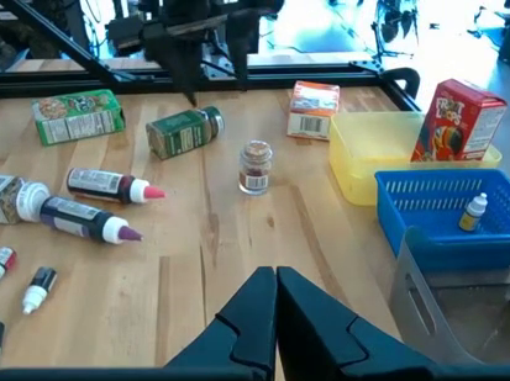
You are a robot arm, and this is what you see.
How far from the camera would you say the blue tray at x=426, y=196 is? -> 0.471 metres
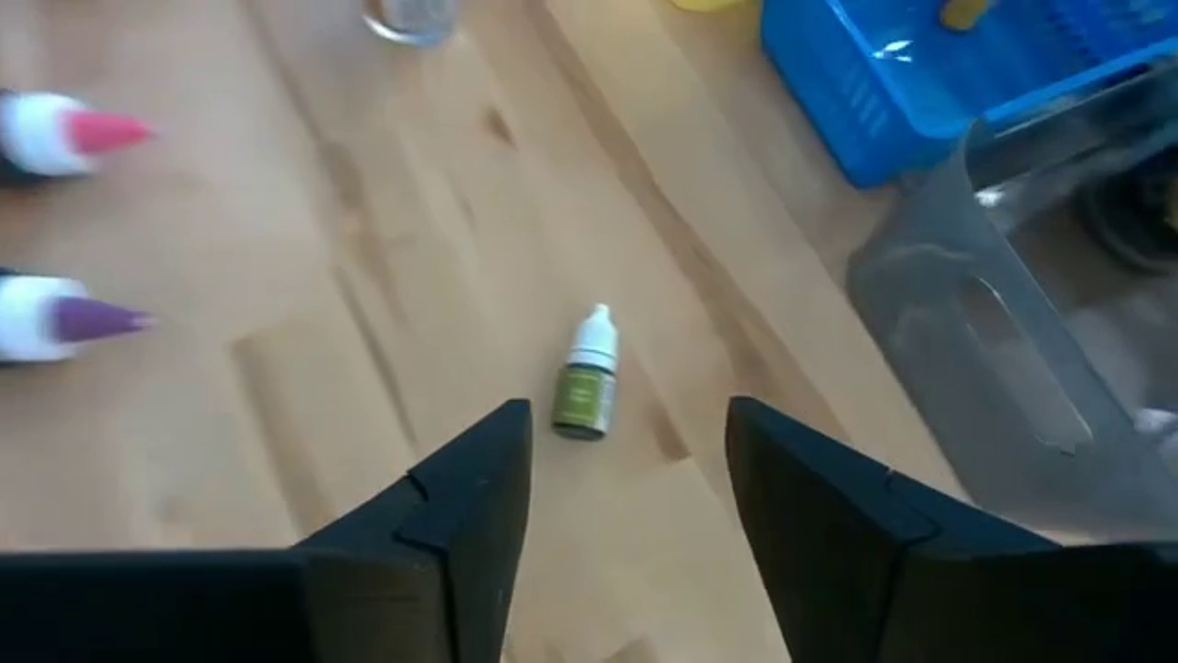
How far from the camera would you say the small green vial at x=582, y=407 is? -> 0.200 metres
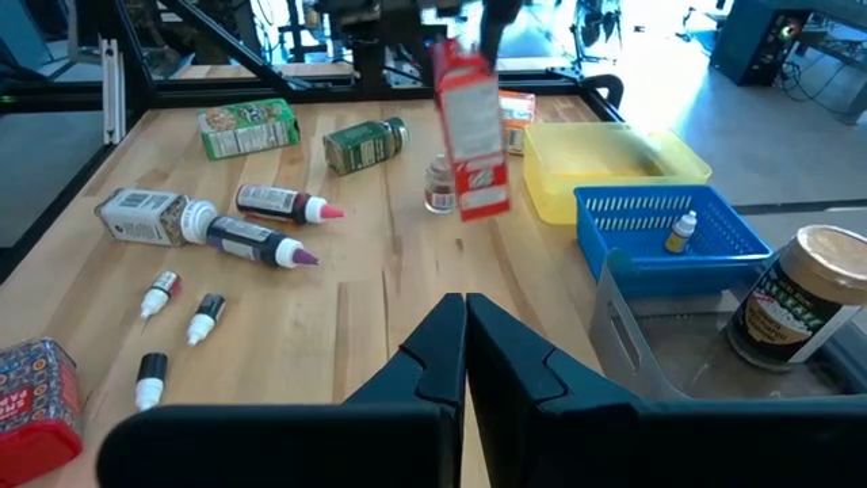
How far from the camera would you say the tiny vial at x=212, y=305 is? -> 0.381 metres
